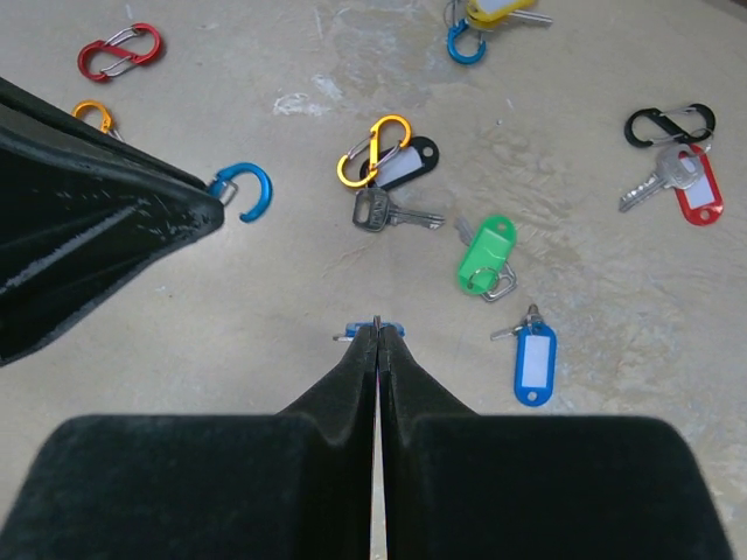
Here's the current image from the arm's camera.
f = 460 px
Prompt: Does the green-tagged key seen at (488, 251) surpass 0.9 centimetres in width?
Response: yes

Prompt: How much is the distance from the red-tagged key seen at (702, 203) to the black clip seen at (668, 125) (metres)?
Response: 0.050 metres

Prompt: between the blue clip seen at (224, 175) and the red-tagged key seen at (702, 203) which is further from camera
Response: the red-tagged key

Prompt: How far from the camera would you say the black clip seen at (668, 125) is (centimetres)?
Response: 26.3 centimetres

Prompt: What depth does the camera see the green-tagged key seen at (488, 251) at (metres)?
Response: 0.264 metres

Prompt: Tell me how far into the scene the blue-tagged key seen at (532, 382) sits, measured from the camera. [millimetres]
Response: 264 millimetres

